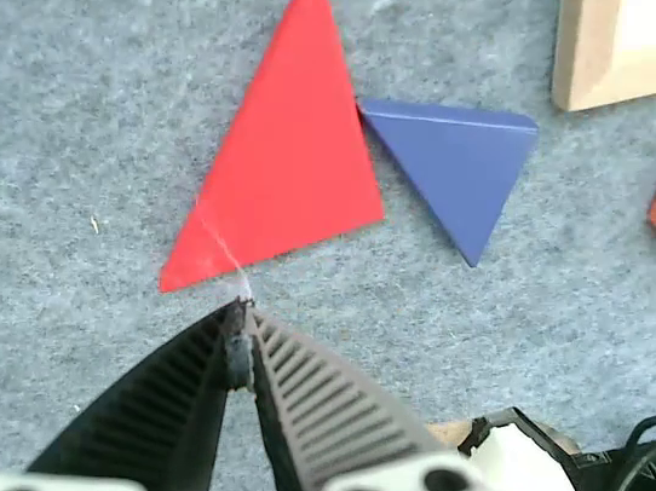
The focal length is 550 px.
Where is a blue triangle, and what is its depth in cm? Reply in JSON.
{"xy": [455, 166], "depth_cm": 14.4}
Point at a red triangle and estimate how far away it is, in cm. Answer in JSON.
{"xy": [286, 166], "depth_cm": 14.0}
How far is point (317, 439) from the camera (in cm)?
8.7
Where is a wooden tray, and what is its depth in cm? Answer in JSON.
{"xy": [600, 33], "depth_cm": 12.7}
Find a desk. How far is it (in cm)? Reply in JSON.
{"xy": [9, 130], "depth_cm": 13.6}
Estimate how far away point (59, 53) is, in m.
0.126
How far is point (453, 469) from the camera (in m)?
0.076
